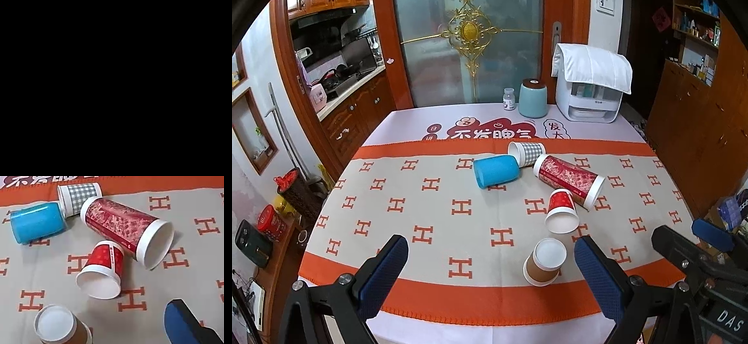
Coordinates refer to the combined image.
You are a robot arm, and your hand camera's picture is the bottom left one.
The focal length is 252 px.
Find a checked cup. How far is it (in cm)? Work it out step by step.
Position in the image: (79, 198)
Endpoints: (61, 202), (100, 190)
Size in the image = sqrt((100 - 61)^2 + (202 - 190)^2) = 41 px
True size ≈ 9.0 cm
Depth = focal length * true size / size in the image = 252 * 9.0 / 41 = 55.3 cm
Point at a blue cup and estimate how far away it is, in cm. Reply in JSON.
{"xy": [37, 223], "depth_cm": 50.9}
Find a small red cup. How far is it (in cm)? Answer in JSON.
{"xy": [103, 270], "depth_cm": 37.7}
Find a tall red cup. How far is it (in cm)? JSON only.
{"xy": [126, 232], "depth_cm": 41.7}
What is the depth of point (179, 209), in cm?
52.2
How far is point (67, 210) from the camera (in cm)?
53.3
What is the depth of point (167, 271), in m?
0.428
